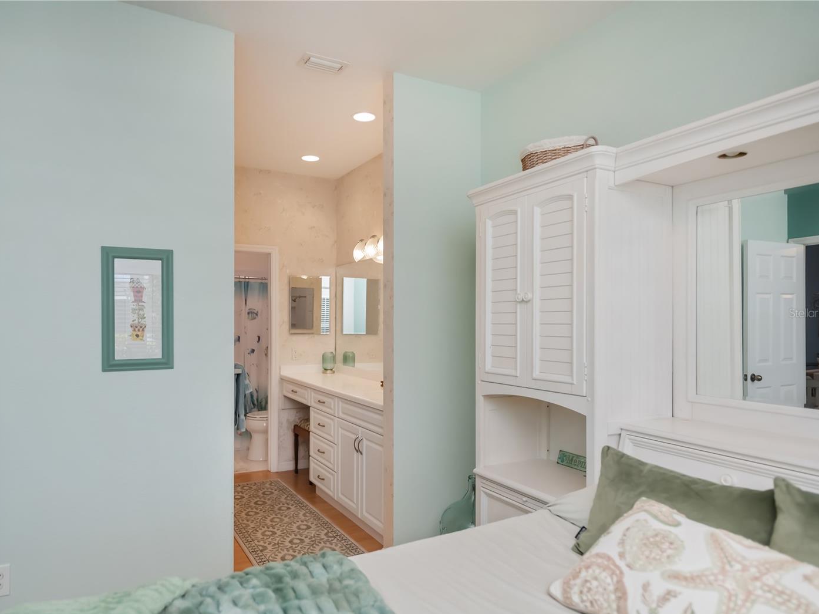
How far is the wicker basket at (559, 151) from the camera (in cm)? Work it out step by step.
Edge pixels: (520, 163), (595, 137)
True size ≈ 34.7 cm
Apparent size = √((595 − 520)² + (163 − 137)²) = 79 px
Focal length ≈ 550 px
Depth = focal length × true size ÷ apparent size = 550 × 34.7 ÷ 79 = 241.6 cm
